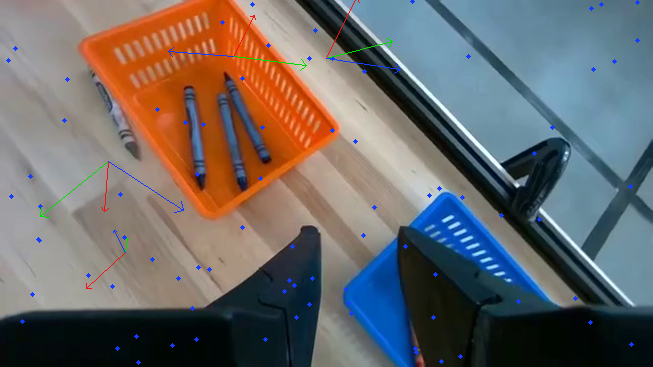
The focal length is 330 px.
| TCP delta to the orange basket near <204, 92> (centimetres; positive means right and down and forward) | -12.3, -2.9, +19.9 |
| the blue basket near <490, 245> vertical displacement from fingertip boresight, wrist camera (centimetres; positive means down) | +7.4 |
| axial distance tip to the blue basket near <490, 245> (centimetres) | 11.8 |
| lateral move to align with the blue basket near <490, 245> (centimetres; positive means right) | +10.6 |
